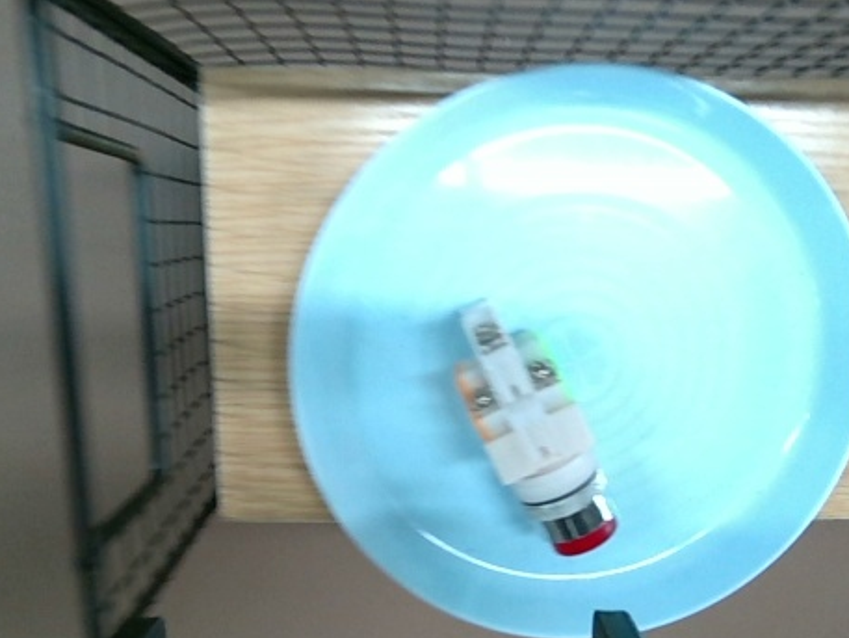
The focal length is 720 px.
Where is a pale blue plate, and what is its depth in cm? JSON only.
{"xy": [632, 218], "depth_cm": 23.3}
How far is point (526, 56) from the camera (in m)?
0.22
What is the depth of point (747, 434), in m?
0.25
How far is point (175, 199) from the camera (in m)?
0.39
